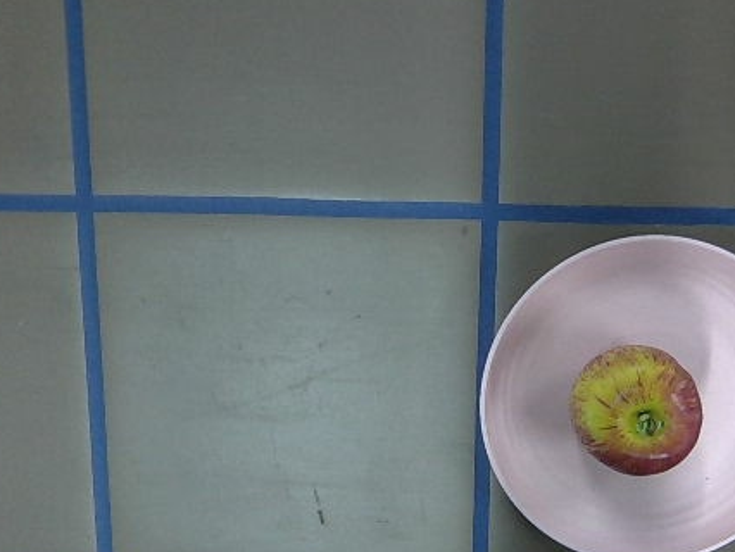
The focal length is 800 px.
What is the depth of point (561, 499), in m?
0.498
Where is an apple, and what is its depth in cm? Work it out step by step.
Pixel: (635, 409)
Opposite edges: (590, 364), (684, 458)
Span in pixels = √((684 − 590)² + (458 − 364)²) = 133 px
Actual span ≈ 7.1 cm
Distance = focal length × actual span ÷ span in pixels = 800 × 7.1 ÷ 133 = 42.7 cm
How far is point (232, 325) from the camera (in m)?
0.489
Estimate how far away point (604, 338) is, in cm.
48.6
